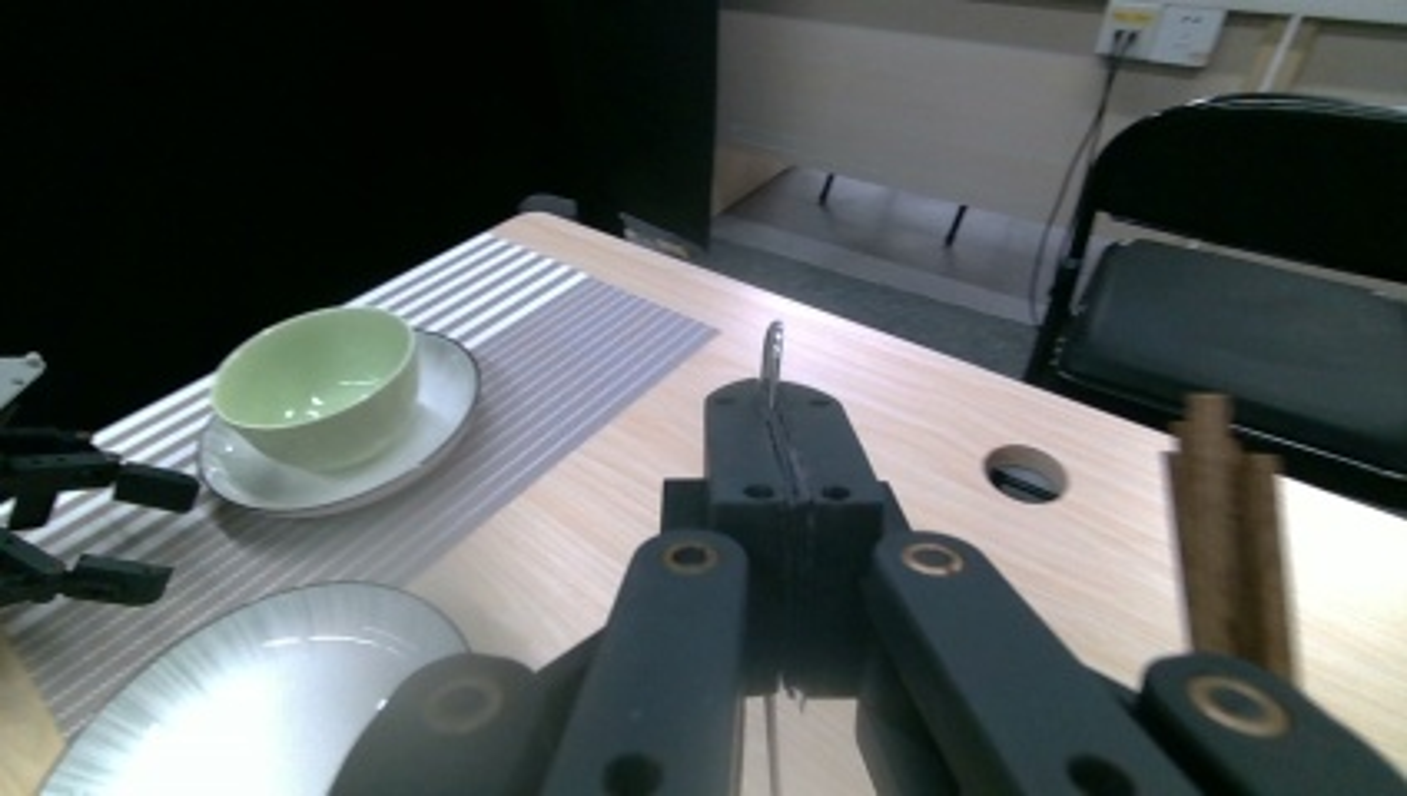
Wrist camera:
Query: Does a 50 millimeters opening suffice to grasp the bowl near (313,389) across its width?
Result: no
Query: Estimate the camera's range to the bowl near (313,389). Use mm.
Result: about 497 millimeters
